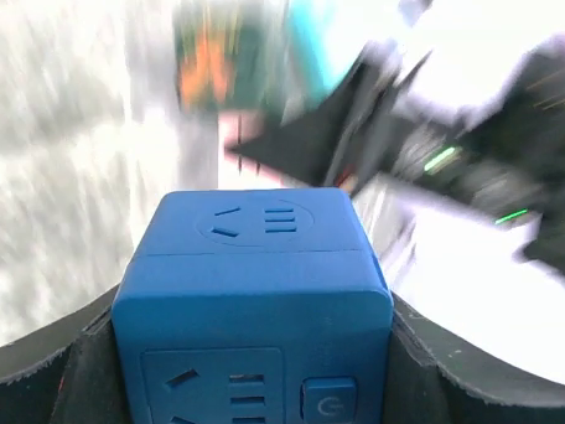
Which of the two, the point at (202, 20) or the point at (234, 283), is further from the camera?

The point at (202, 20).

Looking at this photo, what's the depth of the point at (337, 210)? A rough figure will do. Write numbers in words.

Thirteen centimetres.

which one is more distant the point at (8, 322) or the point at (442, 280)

The point at (442, 280).

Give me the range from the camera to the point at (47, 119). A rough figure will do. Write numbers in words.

Thirty-two centimetres.

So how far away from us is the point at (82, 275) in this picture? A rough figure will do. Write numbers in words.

Thirty-three centimetres.

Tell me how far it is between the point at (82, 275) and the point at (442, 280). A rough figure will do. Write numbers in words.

Sixty-four centimetres.

